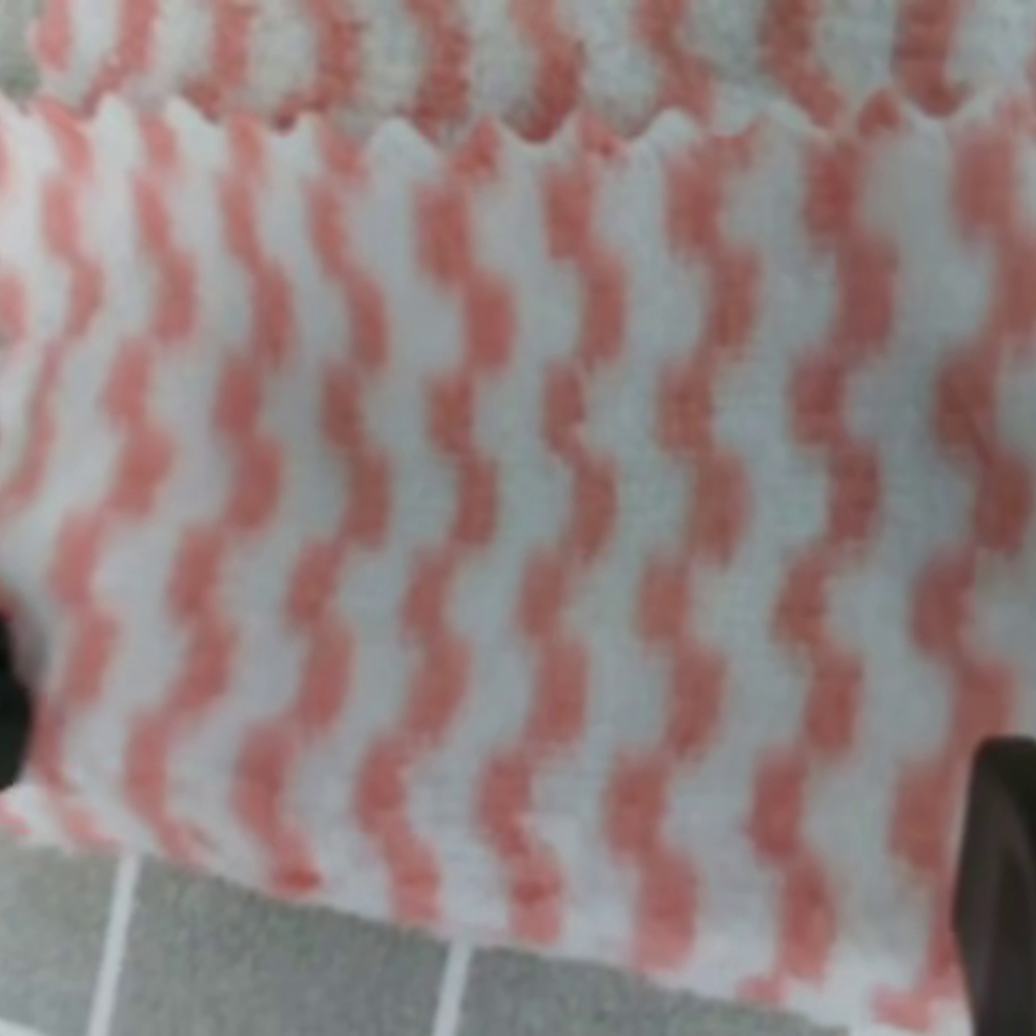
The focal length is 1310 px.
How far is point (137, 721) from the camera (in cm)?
16.8
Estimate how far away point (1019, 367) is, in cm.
14.0
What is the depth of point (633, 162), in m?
0.151
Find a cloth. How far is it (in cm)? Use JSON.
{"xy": [549, 544], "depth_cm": 15.4}
